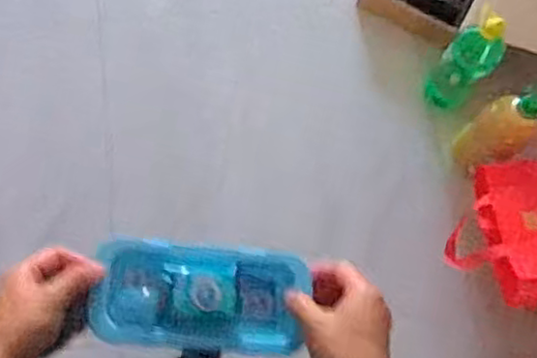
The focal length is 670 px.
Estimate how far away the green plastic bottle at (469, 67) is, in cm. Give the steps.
Edges: (504, 21), (426, 102)
Actual size ≈ 25.0 cm
Size in pixels = √((504 − 426)² + (102 − 21)²) = 112 px
Depth = focal length × actual size ÷ size in pixels = 670 × 25.0 ÷ 112 = 149.6 cm
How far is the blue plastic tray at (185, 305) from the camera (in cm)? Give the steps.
Edges: (86, 303), (297, 322)
Actual size ≈ 17.2 cm
Size in pixels = √((297 − 86)² + (322 − 303)²) = 212 px
Depth = focal length × actual size ÷ size in pixels = 670 × 17.2 ÷ 212 = 54.4 cm
